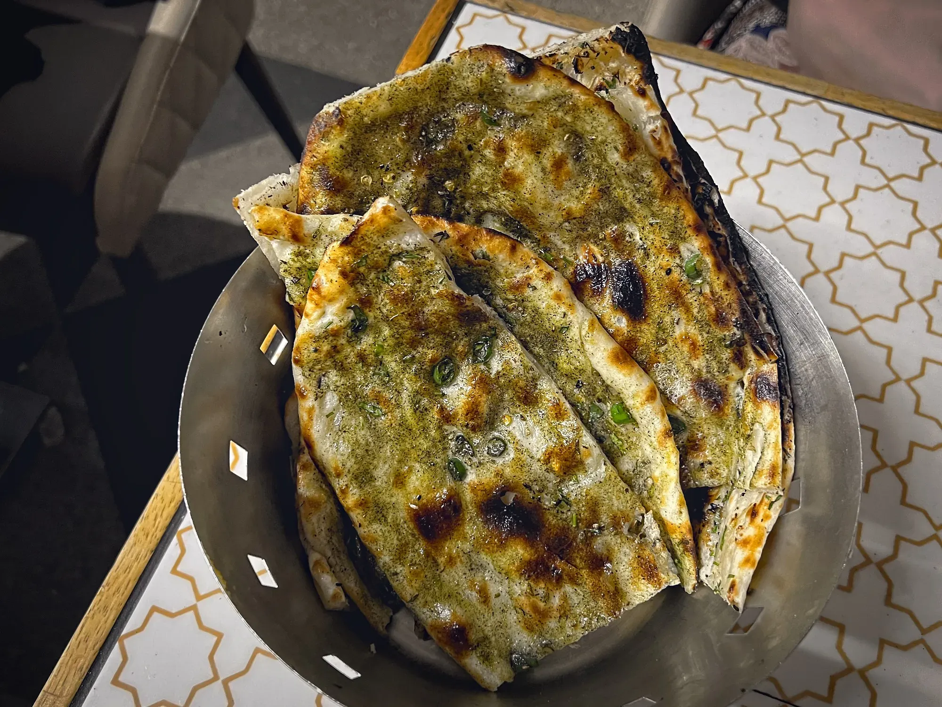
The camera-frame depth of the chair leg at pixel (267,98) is 0.94 m.
